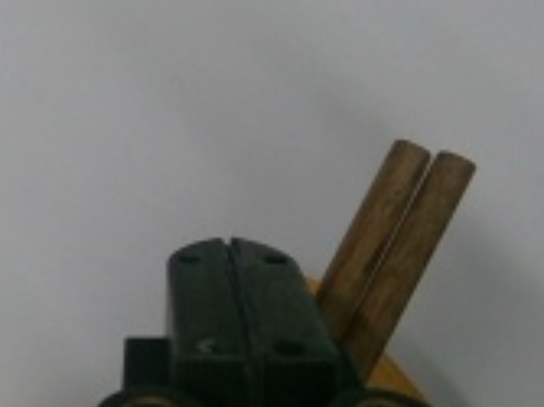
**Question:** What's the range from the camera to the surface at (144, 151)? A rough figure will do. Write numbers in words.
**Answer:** nineteen centimetres

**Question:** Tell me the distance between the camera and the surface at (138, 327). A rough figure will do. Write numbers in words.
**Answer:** seventeen centimetres

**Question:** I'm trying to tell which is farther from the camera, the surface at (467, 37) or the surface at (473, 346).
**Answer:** the surface at (467, 37)

